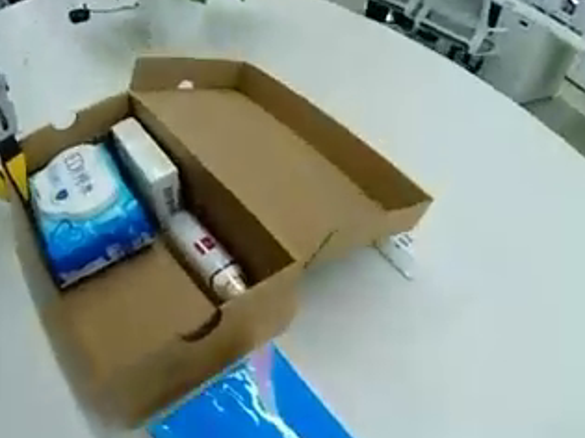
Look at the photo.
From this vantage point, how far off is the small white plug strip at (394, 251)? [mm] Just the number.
392

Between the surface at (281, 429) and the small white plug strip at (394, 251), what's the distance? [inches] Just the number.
9.5

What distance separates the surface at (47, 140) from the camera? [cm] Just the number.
35.0

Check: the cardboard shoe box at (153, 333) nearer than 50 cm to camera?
Yes

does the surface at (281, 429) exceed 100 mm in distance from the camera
Yes

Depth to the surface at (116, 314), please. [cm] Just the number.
30.5

